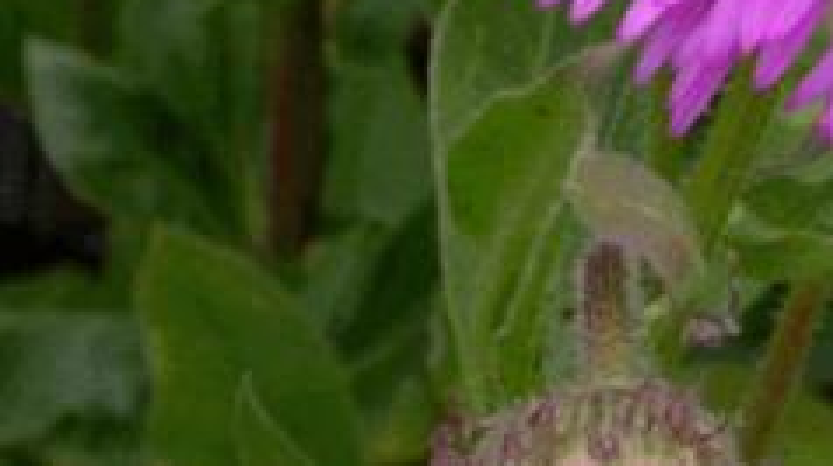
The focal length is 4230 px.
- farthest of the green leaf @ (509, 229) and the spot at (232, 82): The spot at (232, 82)
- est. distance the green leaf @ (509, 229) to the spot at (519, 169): 0.3cm
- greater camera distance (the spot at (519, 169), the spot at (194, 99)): The spot at (194, 99)
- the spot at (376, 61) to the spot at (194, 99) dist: 1.2cm
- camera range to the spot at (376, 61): 25.7cm
